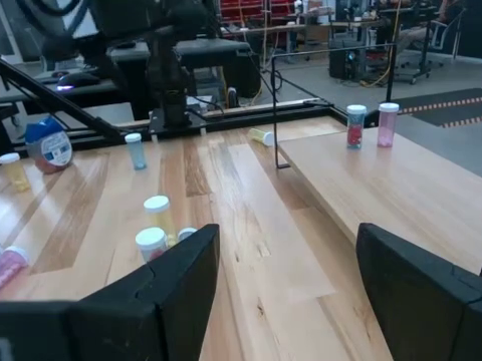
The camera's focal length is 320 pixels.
In the frame, is the pink bottle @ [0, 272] to the right or to the left of the white cap @ [157, 205]?
Answer:
left
The pink bottle remains still. In the picture, must the white cap @ [157, 205] travel down or up to get to it?
Answer:
down
